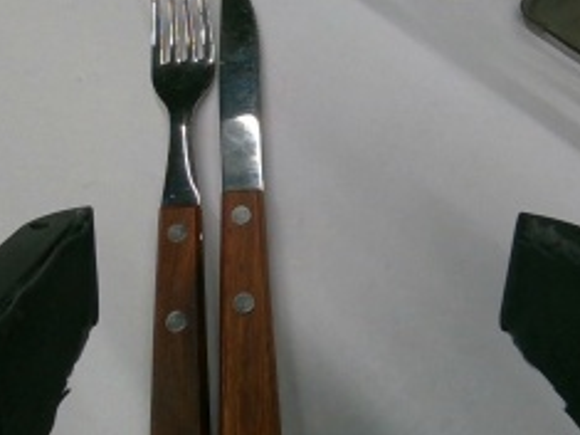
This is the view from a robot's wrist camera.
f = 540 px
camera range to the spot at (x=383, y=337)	0.152 m
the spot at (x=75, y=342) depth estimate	0.081 m
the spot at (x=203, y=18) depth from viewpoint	0.208 m
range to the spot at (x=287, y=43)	0.201 m
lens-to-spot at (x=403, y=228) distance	0.166 m
